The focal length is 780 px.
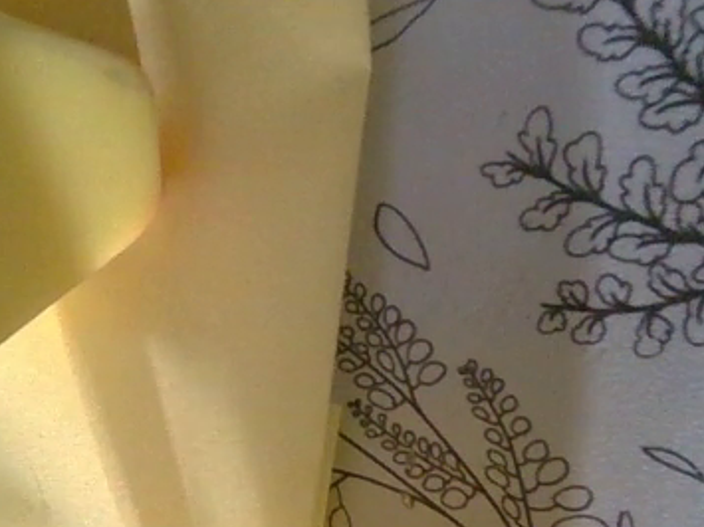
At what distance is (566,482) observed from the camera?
70 millimetres

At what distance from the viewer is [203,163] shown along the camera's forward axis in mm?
77

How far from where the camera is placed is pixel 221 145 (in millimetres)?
76

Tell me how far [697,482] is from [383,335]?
0.095 ft

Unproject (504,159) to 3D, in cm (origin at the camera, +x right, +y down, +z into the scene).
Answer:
(1.2, -0.8, 6.6)

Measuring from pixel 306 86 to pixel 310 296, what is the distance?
2.0 centimetres

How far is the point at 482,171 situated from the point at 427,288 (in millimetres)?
12

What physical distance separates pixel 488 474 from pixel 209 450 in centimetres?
3.2

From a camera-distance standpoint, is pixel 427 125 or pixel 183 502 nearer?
pixel 427 125

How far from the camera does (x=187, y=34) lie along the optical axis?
0.074m

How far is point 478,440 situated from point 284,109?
0.036 m

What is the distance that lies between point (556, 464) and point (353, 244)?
27 millimetres

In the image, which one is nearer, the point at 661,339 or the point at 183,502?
the point at 661,339

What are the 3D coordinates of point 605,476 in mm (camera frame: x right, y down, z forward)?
(22, 18, 68)

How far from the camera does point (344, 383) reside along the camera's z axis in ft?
0.255

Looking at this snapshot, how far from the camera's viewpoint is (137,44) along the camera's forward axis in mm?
77

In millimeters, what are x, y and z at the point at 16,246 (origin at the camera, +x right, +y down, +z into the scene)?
(-26, -1, 58)

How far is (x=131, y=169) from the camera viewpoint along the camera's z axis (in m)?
0.069

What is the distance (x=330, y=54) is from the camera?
0.070m

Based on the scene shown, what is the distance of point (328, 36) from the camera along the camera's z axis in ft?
0.228

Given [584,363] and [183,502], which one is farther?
[183,502]
